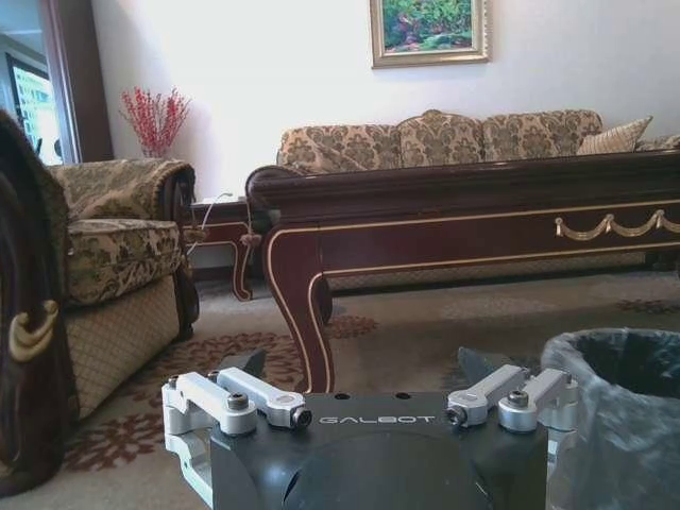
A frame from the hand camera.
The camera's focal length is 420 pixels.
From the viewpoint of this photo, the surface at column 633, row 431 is 36.2 centimetres away.
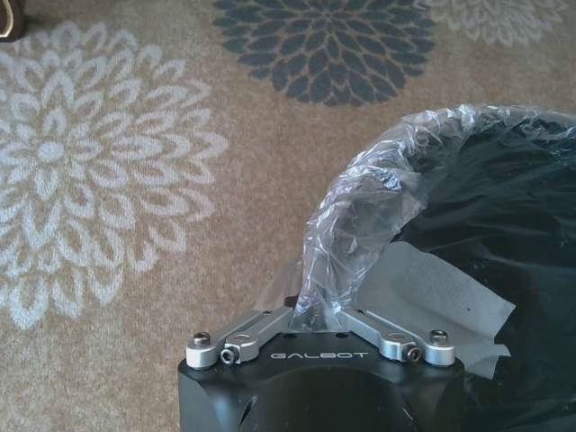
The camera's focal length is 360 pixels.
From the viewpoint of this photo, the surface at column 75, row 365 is 37.9 centimetres away.
